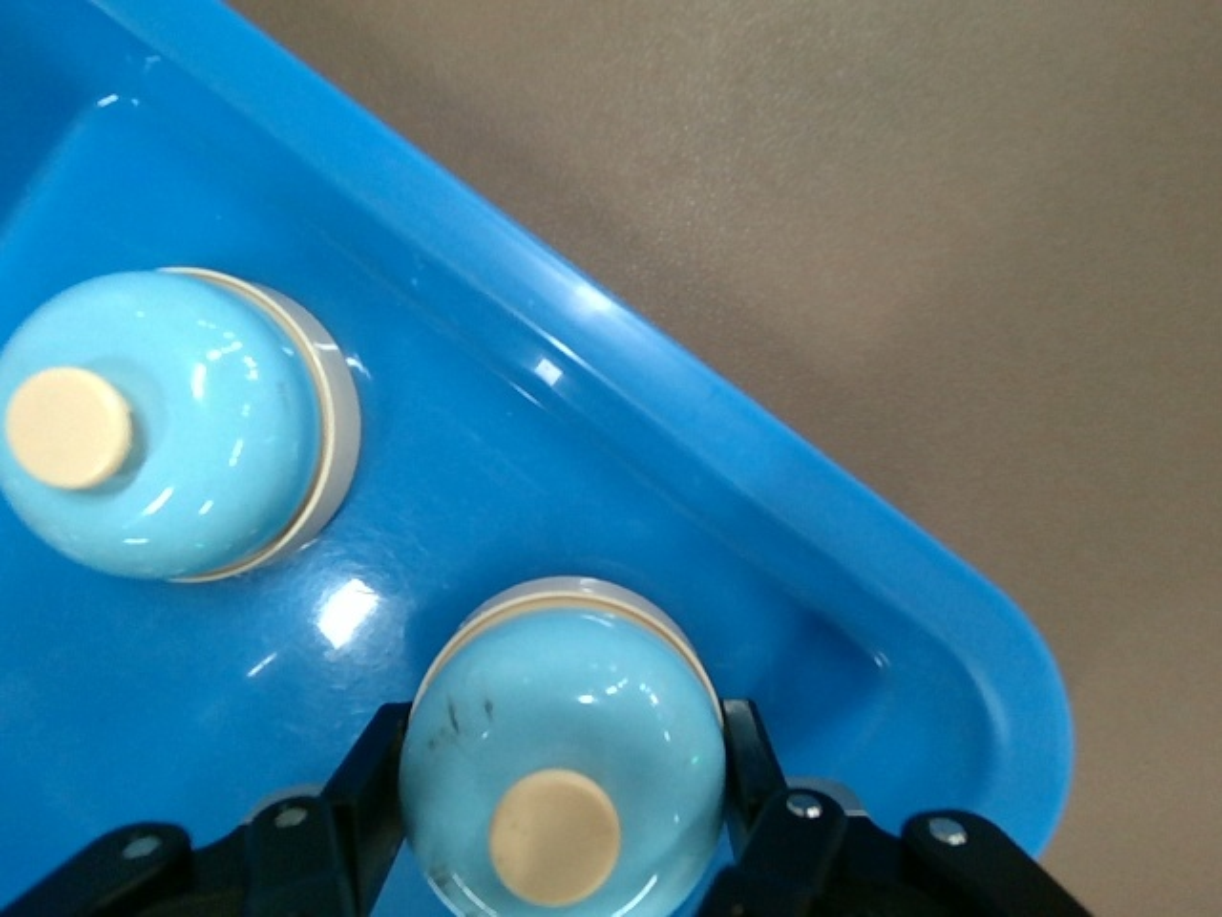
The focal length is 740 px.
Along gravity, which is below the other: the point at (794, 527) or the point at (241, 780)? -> The point at (241, 780) is lower.
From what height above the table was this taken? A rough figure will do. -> It's 16 centimetres up.
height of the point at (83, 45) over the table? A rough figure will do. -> Its height is 2 centimetres.
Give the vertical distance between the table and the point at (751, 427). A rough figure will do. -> Its height is 3 centimetres.
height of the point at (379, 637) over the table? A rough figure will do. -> Its height is 0 centimetres.
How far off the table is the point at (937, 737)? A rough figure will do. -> It's 2 centimetres up.
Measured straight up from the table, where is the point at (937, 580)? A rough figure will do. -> Its height is 3 centimetres.
